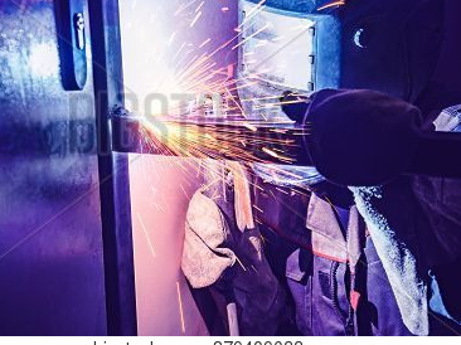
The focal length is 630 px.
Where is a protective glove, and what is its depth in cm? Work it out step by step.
Pixel: (358, 134)
Endpoints: (282, 108), (415, 147)
Span in the image = sqrt((415 - 282)^2 + (147 - 108)^2) = 139 px
Physical span ≈ 17.0 cm
Distance = focal length * physical span / span in the image = 630 * 17.0 / 139 = 77.1 cm
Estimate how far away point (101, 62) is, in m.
0.913
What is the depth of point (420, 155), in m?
0.764
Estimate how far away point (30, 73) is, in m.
0.752
